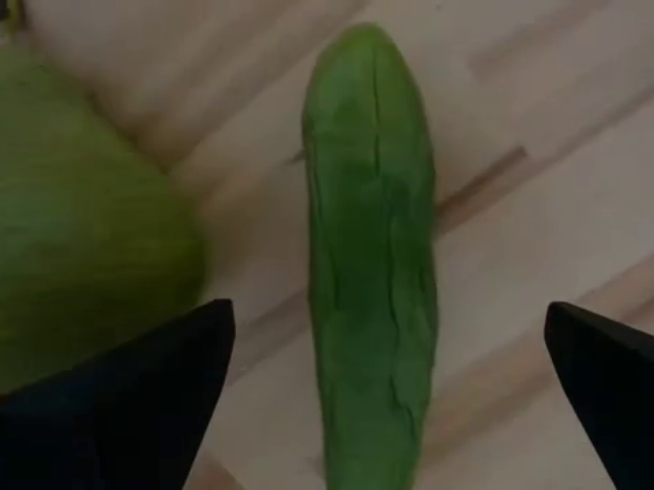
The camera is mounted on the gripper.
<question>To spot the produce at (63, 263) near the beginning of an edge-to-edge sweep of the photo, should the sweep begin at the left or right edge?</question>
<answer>left</answer>
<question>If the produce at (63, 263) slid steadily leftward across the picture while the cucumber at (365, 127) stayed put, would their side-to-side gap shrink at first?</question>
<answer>no</answer>
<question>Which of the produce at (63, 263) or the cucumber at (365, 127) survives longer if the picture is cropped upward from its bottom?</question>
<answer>the cucumber</answer>
